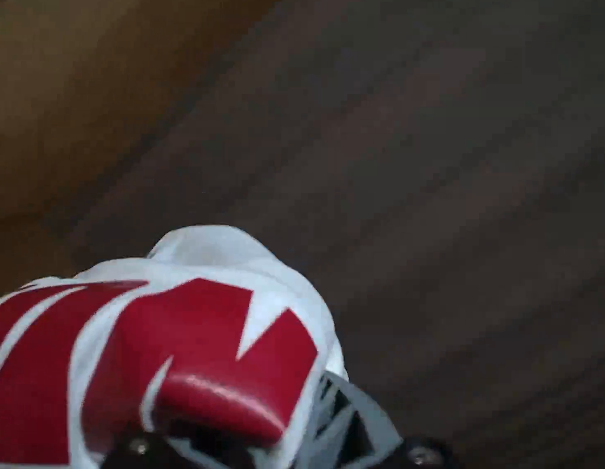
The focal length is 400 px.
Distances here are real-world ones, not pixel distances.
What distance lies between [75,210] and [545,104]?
106.5 cm

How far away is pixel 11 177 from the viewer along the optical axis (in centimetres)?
27.2

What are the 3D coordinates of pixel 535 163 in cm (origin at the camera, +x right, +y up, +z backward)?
(44.3, 13.7, -74.6)

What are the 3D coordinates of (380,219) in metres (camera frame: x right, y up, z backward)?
(0.160, 0.033, -0.822)

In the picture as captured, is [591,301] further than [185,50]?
Yes

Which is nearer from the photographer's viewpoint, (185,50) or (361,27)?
(185,50)

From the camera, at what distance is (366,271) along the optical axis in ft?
2.77

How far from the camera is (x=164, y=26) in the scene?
254 mm

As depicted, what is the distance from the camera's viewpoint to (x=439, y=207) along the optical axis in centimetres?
79.5

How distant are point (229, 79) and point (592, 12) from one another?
28.73 inches

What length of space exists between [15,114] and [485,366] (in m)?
0.90

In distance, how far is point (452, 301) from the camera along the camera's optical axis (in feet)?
2.68

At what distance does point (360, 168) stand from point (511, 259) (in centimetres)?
35.0

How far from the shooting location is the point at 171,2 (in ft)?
0.78

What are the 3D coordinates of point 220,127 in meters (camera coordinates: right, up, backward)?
(-0.175, 0.232, -0.859)

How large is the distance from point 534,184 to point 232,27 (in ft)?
2.20

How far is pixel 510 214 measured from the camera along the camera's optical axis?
772mm

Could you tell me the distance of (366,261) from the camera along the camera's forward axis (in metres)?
0.84

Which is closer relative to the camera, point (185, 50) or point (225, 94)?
point (185, 50)

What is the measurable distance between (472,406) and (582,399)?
0.797 feet

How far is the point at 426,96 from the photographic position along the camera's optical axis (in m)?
0.77
